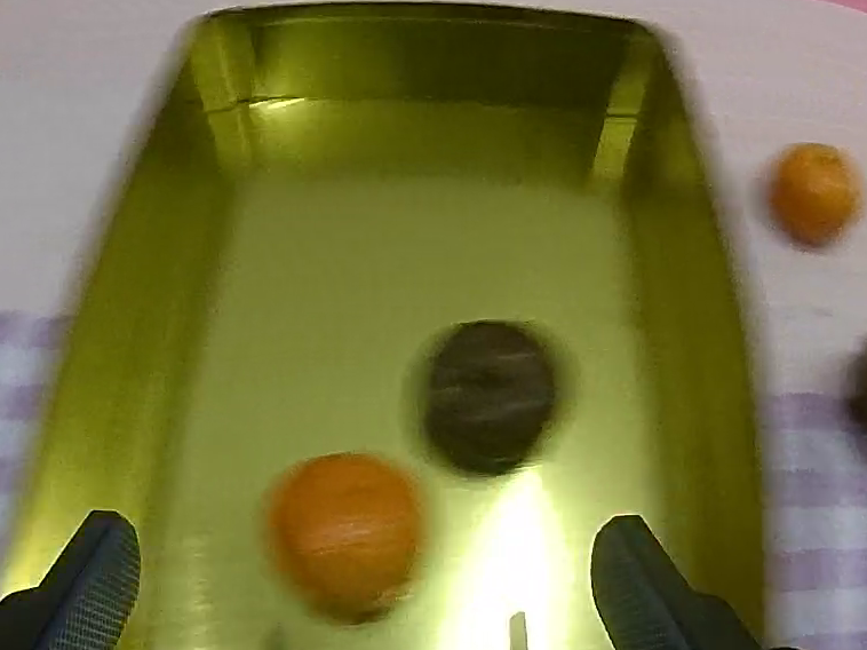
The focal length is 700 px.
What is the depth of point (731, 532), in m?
0.156
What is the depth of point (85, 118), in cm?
28.5
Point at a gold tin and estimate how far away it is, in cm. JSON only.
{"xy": [132, 291], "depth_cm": 20.4}
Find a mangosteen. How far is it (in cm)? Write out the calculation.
Position in the image: (492, 396)
Endpoints: (418, 399), (563, 399)
Span in pixels = 563 - 418 = 145 px
Actual span ~ 3.9 cm
Depth = focal length * actual span / span in pixels = 700 * 3.9 / 145 = 18.8 cm
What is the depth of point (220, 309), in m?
0.229
